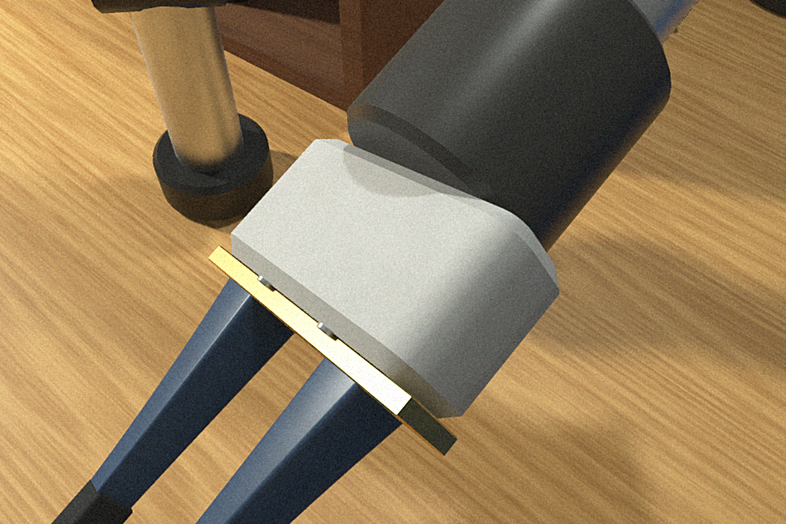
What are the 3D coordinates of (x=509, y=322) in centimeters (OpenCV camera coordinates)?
(2.8, 1.5, 19.0)

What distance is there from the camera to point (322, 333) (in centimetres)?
20.2

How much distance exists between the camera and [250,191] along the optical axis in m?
0.534

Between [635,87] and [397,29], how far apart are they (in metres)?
0.388

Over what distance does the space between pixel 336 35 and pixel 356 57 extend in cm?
8.9

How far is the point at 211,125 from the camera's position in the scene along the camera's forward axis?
493mm

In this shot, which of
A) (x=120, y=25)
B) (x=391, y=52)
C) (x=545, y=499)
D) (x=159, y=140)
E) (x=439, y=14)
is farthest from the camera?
(x=120, y=25)

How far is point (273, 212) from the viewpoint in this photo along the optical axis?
23.6cm

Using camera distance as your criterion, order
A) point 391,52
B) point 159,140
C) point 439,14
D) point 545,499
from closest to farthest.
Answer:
point 439,14
point 545,499
point 159,140
point 391,52

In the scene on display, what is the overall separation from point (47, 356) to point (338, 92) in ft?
0.907

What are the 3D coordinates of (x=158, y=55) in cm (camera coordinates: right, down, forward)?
(-13.3, -11.7, 44.4)

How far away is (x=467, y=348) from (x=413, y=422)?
2.2 centimetres

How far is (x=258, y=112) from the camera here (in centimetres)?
60.6

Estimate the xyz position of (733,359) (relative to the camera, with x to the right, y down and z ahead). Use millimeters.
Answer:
(210, 60, 485)

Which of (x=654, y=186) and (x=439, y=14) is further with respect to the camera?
(x=654, y=186)

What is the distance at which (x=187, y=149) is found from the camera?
50.7cm

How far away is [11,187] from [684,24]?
551 millimetres

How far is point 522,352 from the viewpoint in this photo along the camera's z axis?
48.7 centimetres

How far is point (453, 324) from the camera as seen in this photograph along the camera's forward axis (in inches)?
7.12

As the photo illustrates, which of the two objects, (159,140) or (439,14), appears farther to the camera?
(159,140)

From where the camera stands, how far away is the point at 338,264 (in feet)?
0.674

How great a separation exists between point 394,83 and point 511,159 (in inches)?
1.49
